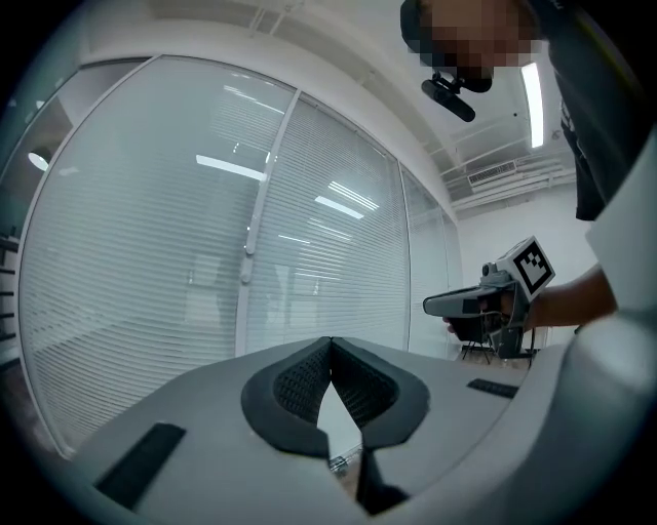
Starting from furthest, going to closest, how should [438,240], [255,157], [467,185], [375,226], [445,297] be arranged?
1. [467,185]
2. [438,240]
3. [375,226]
4. [255,157]
5. [445,297]

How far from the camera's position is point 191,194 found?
1.307 feet

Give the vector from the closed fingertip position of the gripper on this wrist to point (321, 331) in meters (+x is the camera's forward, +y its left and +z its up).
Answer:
(0.528, 0.046, -0.248)

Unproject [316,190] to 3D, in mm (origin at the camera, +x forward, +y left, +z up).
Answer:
(710, 67, 350)

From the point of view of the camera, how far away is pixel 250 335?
0.47 m

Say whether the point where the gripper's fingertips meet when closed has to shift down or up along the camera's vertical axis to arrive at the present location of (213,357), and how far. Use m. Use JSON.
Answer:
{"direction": "down", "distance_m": 0.256}

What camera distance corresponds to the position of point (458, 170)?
2197 mm

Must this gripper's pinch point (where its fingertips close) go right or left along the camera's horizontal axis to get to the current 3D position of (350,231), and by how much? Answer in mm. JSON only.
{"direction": "right", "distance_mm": 97}

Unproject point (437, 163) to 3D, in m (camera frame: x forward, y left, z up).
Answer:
(2.348, -2.069, 1.913)

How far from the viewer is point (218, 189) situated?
0.45 m

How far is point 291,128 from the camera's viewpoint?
663 mm

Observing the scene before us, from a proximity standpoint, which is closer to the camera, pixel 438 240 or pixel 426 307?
pixel 426 307

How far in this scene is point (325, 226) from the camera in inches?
28.16

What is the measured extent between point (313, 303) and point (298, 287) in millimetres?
95

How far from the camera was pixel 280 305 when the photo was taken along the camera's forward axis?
552mm

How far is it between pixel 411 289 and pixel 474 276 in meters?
2.35

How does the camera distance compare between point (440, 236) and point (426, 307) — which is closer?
point (426, 307)

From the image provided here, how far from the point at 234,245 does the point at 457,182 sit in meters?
3.69

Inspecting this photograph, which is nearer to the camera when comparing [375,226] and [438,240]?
[375,226]

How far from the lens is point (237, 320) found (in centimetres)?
45.1

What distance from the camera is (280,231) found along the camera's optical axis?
585 millimetres

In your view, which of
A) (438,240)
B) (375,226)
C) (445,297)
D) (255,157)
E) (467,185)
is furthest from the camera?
(467,185)

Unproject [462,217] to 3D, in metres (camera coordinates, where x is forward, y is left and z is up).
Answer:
(2.598, -2.743, 0.926)

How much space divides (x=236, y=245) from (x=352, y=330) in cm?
64.0

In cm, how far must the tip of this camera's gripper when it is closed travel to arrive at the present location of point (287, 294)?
49.9

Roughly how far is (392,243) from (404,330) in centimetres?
63.0

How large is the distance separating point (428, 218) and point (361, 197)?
1.10 metres
